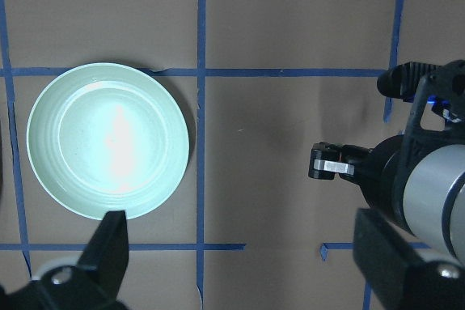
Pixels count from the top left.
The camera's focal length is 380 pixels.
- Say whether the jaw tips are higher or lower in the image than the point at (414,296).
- Higher.
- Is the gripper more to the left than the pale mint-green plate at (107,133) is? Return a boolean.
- False
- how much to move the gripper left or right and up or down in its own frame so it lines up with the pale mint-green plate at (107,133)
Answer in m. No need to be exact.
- Left: 0.15m, down: 0.03m.
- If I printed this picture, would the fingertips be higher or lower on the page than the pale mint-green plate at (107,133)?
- Lower.
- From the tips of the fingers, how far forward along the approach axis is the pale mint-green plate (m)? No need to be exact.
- 0.31m.
